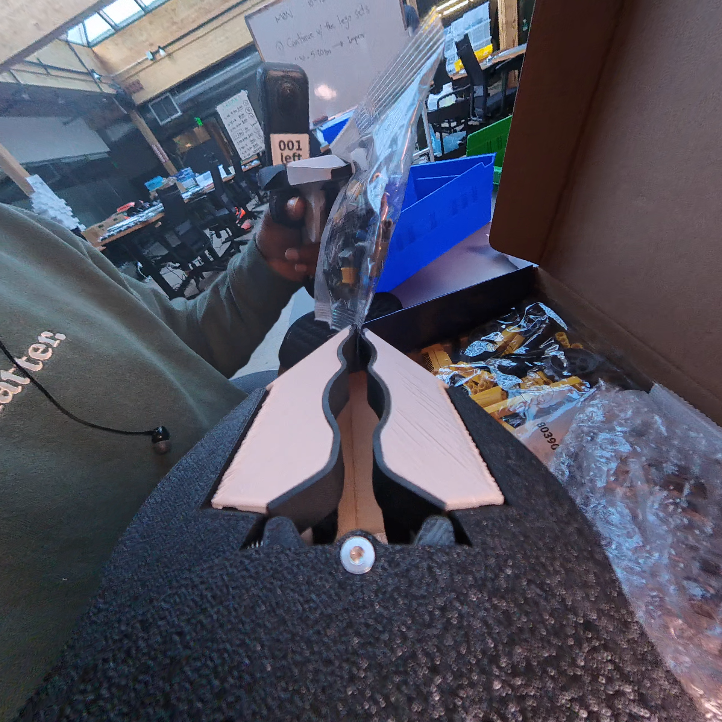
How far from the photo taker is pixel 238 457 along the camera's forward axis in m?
0.073

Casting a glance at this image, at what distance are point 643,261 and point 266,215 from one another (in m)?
0.299

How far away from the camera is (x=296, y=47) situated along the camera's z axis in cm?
186.1

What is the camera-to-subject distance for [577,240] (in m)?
0.241

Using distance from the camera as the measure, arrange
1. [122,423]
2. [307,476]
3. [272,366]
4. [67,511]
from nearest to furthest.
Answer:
[307,476]
[67,511]
[122,423]
[272,366]

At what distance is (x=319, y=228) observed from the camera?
0.823 feet

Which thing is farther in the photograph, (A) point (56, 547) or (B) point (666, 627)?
(A) point (56, 547)

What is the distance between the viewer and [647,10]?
170mm

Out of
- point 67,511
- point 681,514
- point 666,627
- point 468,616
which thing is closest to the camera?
point 468,616

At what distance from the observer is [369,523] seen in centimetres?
22.6

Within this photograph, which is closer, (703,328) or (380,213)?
(380,213)

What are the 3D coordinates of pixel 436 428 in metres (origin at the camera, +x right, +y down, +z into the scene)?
(0.020, 0.018, 0.082)

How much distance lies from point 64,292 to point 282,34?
2475 millimetres

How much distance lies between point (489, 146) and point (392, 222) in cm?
70.6

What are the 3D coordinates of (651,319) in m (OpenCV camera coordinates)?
(0.181, -0.026, 0.189)

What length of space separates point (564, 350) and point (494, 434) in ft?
0.678

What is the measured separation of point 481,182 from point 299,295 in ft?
1.219

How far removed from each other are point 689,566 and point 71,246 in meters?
0.455

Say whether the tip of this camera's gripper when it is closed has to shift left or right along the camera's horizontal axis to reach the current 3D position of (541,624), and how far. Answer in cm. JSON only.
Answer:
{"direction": "right", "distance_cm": 2.6}

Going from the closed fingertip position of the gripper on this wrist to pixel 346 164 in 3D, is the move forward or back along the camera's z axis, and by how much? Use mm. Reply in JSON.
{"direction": "forward", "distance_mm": 42}

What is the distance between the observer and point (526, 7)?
428.9 centimetres

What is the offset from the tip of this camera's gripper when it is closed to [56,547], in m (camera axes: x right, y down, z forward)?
(-0.165, 0.116, 0.012)

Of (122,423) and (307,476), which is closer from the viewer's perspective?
(307,476)

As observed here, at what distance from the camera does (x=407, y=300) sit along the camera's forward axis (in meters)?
0.448

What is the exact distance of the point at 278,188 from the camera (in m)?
0.256

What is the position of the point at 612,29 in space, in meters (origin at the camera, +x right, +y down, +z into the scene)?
(0.160, -0.211, 0.193)

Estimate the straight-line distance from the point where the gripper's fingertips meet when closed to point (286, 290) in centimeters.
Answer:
25.3
